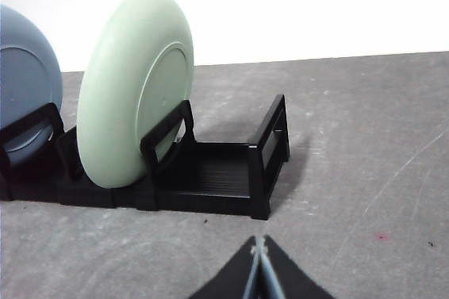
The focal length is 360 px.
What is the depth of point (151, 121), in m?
0.343
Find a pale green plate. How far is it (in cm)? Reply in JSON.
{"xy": [138, 75], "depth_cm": 29.1}
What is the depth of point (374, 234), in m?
0.301
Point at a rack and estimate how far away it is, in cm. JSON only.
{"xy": [203, 177], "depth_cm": 40.0}
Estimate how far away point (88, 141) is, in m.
0.284
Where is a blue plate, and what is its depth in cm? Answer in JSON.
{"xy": [30, 75], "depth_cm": 42.0}
